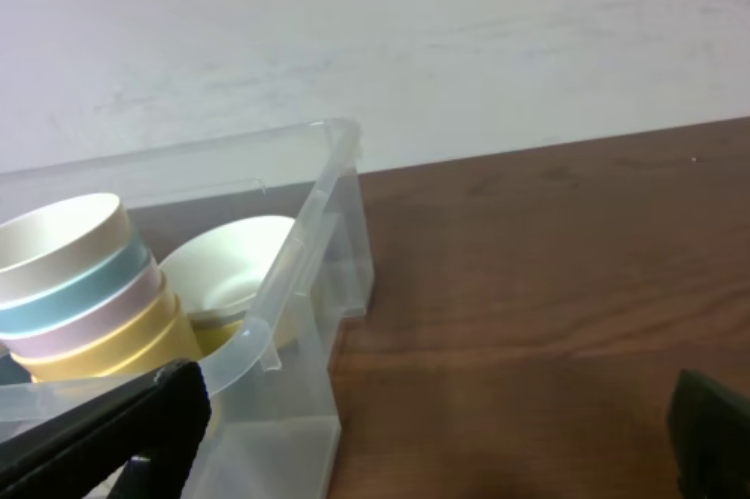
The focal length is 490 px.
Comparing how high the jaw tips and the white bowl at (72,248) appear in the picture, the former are lower.
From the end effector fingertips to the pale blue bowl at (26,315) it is 0.20 meters.
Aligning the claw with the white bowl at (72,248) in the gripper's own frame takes 0.15 meters to the left and 0.02 meters down.
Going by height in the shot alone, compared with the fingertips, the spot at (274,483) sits lower.
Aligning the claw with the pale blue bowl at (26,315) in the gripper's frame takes 0.17 meters to the left and 0.04 meters down.
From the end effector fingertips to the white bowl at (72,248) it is 0.19 meters.
